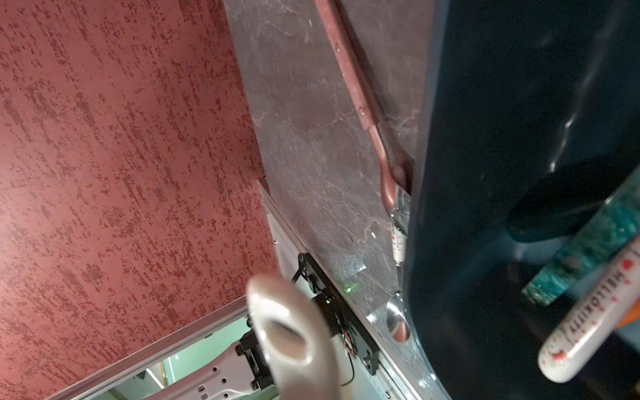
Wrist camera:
What is the depth value of pixel x=359, y=17? Use centimeters.
=> ~24.6 centimetres
What's the depth of pixel x=245, y=394 in this frame? Use centimeters.
=> ~42.6 centimetres
Between pixel x=468, y=11 and pixel x=504, y=96, which is at greater depth?
=> pixel x=504, y=96
Which is nearest the camera out of pixel x=462, y=133 and pixel x=61, y=221?
=> pixel x=462, y=133
From pixel x=359, y=17, how far is pixel x=462, y=133? Use centimeters.
=> ~15.1 centimetres
Estimate how far from the lens pixel x=341, y=87 is. Use centimeters.
=> ~30.0 centimetres
